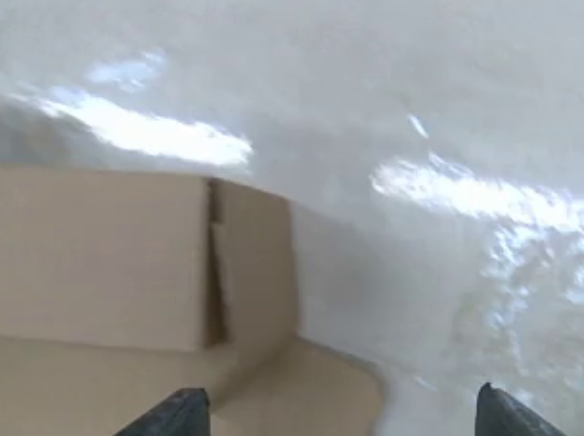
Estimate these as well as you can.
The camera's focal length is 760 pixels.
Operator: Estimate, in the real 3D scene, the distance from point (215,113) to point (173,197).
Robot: Estimated: 10.2 centimetres.
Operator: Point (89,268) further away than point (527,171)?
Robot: nope
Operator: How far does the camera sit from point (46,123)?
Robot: Around 32.3 centimetres.
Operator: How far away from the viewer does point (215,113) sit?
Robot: It's roughly 30.9 centimetres from the lens.
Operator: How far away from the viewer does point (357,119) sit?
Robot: 29.8 centimetres.
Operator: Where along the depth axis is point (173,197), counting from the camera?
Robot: The camera is 21.4 centimetres from point (173,197).
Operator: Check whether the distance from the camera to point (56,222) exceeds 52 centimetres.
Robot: nope
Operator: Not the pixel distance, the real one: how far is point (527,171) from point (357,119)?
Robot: Looks like 6.8 centimetres.
